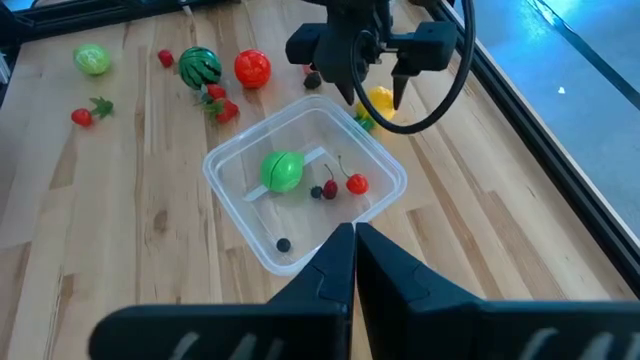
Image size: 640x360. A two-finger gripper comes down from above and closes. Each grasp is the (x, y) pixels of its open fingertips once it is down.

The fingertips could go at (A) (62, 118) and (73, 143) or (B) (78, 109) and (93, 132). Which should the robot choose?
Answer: B

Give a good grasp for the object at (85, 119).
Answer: [[72, 133], [99, 108]]

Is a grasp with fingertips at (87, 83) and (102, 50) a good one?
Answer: Yes

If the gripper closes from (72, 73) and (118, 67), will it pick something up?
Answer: Yes

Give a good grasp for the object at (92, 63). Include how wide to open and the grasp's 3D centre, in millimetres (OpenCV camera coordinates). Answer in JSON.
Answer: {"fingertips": [[77, 76], [117, 55]], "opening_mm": 69, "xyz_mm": [-373, -192, 531]}

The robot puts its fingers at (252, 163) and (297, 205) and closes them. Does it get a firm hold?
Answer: No

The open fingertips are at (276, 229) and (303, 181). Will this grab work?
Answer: No

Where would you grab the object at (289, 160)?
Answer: [[254, 186], [313, 168]]

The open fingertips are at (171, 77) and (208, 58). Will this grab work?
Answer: No

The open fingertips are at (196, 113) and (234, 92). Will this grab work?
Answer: Yes

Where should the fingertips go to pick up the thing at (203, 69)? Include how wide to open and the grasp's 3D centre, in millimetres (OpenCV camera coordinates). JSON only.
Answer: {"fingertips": [[173, 82], [231, 65]], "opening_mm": 89, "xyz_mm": [-181, -162, 483]}

